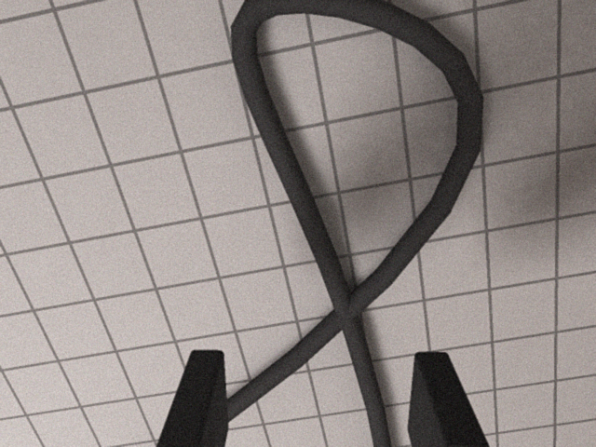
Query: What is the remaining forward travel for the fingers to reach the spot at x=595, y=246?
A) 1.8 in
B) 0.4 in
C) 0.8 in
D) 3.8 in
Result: A
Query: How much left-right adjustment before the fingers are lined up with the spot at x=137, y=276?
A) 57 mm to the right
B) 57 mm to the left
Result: B
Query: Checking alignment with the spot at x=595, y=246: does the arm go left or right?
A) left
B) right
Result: B
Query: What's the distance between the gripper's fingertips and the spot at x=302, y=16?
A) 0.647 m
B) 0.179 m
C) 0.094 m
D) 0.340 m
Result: C
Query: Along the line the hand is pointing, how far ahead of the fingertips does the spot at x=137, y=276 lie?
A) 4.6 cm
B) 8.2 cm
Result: A
